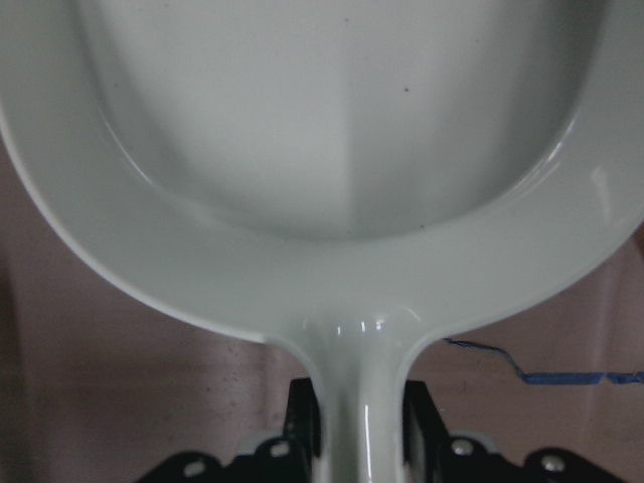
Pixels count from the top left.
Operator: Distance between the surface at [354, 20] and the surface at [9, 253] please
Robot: ~0.294 m.
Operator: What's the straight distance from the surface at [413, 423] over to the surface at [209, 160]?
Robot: ~0.125 m.
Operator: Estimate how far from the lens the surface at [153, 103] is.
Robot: ~0.185 m.
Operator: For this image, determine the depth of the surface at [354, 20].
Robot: ~0.181 m.
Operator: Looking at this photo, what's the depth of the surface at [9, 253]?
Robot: ~0.331 m.
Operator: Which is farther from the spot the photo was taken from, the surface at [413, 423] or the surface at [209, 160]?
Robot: The surface at [209, 160].
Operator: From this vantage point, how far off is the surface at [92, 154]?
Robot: ~0.179 m.
